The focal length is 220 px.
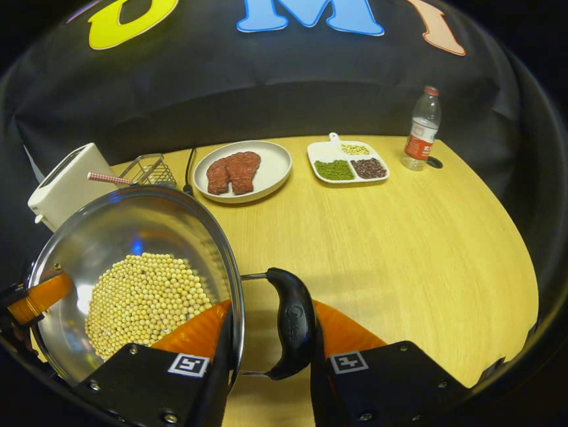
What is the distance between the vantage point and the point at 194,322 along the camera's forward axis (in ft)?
0.322

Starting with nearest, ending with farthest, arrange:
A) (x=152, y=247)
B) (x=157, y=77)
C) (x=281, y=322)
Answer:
(x=281, y=322), (x=152, y=247), (x=157, y=77)

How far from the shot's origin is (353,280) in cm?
26.2

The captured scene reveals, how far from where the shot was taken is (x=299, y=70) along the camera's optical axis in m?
0.384

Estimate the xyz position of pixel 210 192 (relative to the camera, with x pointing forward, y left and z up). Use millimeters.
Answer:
(382, 138, 46)

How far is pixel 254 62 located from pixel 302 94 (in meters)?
0.145

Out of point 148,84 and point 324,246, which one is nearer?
point 324,246

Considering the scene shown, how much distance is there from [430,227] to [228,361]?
1.207 feet

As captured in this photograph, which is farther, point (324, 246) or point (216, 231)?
point (324, 246)

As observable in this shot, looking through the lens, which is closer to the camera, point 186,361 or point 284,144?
point 186,361

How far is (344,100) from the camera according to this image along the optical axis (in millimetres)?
446

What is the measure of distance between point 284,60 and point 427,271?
0.541m

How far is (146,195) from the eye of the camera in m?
0.180

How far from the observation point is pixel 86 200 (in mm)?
312

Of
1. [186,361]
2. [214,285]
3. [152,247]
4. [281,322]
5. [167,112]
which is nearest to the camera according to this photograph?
[186,361]

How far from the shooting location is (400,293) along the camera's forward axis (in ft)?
0.781

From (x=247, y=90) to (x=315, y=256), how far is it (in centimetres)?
44.0

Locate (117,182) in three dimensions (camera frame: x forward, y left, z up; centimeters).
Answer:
(28.7, 29.4, 6.4)

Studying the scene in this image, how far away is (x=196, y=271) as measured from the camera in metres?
0.184

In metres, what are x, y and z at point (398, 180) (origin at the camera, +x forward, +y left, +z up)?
(0.396, -0.242, 0.079)

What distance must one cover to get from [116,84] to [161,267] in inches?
22.41

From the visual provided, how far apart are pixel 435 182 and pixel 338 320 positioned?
442 mm

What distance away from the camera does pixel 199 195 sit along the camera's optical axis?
1.323ft
